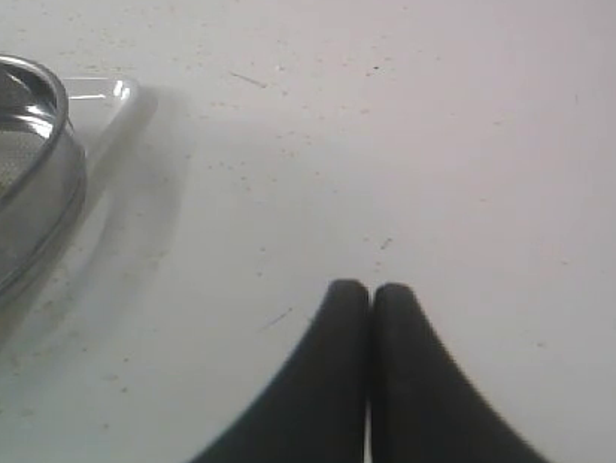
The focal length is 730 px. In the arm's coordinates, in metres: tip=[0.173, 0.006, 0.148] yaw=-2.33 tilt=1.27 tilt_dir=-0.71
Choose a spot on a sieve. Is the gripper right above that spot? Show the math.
Sieve: pixel (0, 248)
Going straight down, the gripper lands: below the image
Gap right in the image ≈ -0.170 m
Gap up in the image ≈ 0.141 m
Image right, in the arm's axes = (cos(yaw), sin(yaw)) = (cos(-2.33), sin(-2.33)) = (-0.688, -0.725)
Image up, in the arm's axes = (-sin(yaw), cos(yaw)) = (0.725, -0.688)
Move = gap right × image right + gap up × image up = -0.170 × (-0.688, -0.725) + 0.141 × (0.725, -0.688) = (0.219, 0.026) m
Goal = tip + move = (0.173, 0.006) + (0.219, 0.026) = (0.392, 0.032) m
Length of the move = √(0.219² + 0.026²) = 0.221 m
Lined up (within 0.02 m)? 0.221 ≥ 0.02, so no
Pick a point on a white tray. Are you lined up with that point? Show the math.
White tray: pixel (105, 105)
Going straight down, the gripper lands: below the image
Gap right in the image ≈ -0.189 m
Gap up in the image ≈ 0.306 m
Image right, in the arm's axes = (cos(yaw), sin(yaw)) = (cos(-2.33), sin(-2.33)) = (-0.688, -0.725)
Image up, in the arm's axes = (-sin(yaw), cos(yaw)) = (0.725, -0.688)
Move = gap right × image right + gap up × image up = -0.189 × (-0.688, -0.725) + 0.306 × (0.725, -0.688) = (0.352, -0.074) m
Goal = tip + move = (0.173, 0.006) + (0.352, -0.074) = (0.525, -0.068) m
Length of the move = √(0.352² + (-0.074)²) = 0.360 m
Lined up (within 0.02 m)? 0.360 ≥ 0.02, so no
